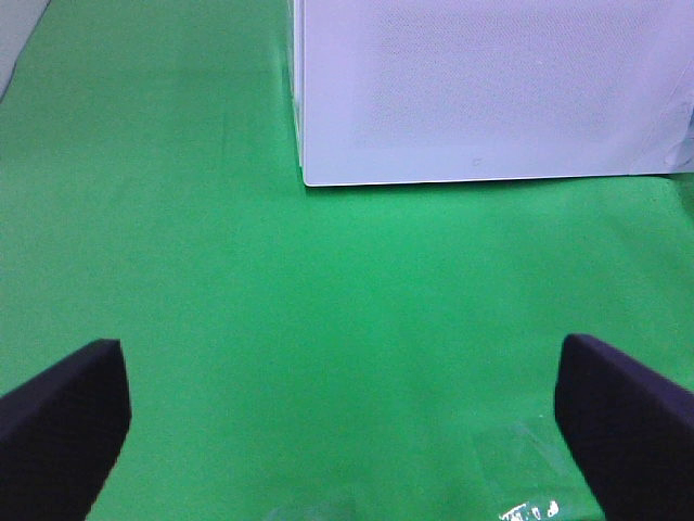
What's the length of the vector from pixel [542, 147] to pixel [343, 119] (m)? Roughly 0.198 meters
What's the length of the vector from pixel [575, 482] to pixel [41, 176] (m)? Roughly 0.534 meters
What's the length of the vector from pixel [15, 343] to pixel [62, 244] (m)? Roughly 0.099 meters
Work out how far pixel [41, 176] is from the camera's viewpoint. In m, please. Roughly 0.534 meters
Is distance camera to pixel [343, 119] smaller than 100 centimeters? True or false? True
